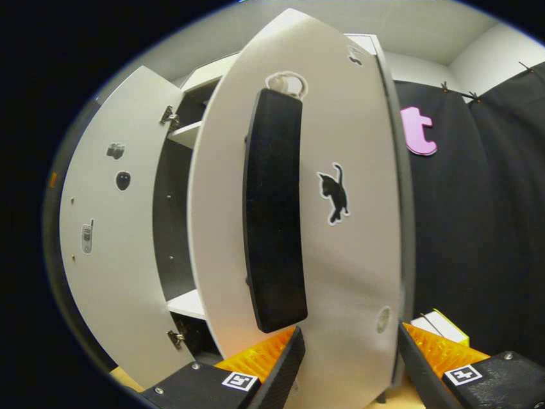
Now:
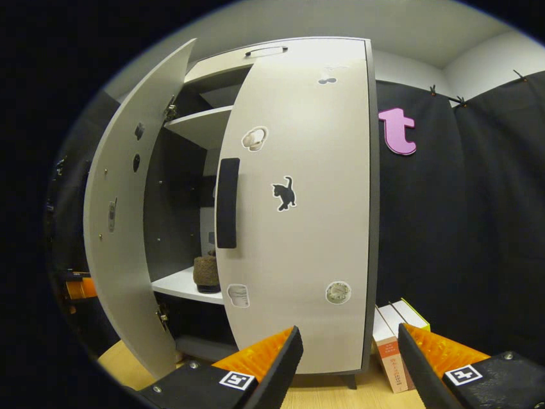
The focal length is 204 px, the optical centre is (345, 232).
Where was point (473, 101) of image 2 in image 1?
[486, 96]
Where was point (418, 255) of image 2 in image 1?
[448, 261]
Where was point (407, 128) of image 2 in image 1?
[425, 127]
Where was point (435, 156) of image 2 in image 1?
[455, 154]
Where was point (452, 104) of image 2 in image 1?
[465, 100]
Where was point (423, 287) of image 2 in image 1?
[456, 296]
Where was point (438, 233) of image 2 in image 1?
[467, 237]
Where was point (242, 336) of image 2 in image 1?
hidden
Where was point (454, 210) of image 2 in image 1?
[481, 211]
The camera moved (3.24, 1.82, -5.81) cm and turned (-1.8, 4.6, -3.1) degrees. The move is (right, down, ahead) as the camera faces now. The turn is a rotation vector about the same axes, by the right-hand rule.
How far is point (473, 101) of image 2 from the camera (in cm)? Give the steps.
Same point in image 1: (486, 96)
Lens distortion: too large to triangulate
Estimated depth ~ 76.1 cm
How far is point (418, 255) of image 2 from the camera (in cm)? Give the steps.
Same point in image 1: (448, 261)
Lens distortion: too large to triangulate
Estimated depth ~ 83.9 cm
